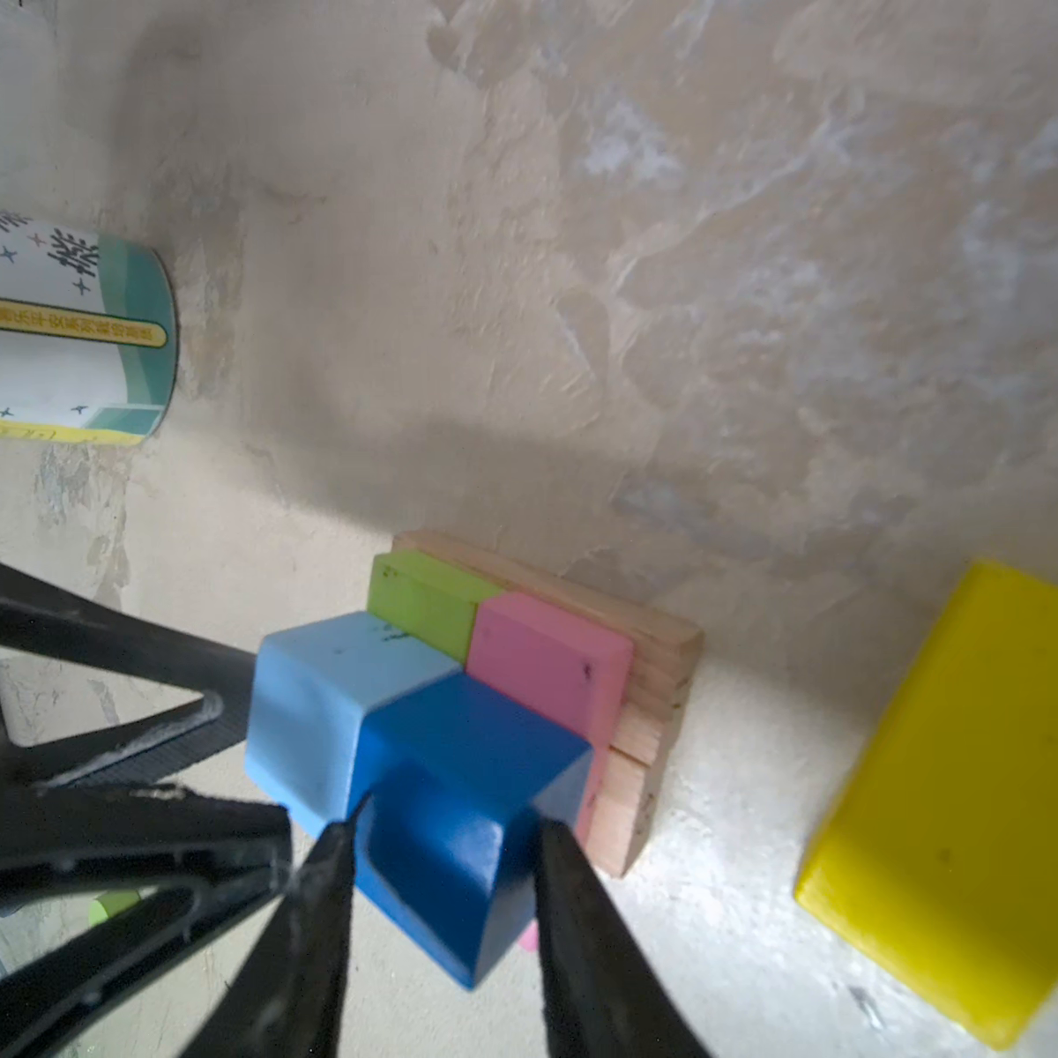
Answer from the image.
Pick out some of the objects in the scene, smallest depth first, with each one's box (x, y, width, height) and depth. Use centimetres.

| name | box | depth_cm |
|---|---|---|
| pink block | [467, 592, 167, 250] | 10.8 |
| light blue cube | [245, 612, 215, 224] | 10.9 |
| wooden block | [393, 530, 311, 346] | 11.3 |
| green block | [367, 551, 137, 115] | 13.0 |

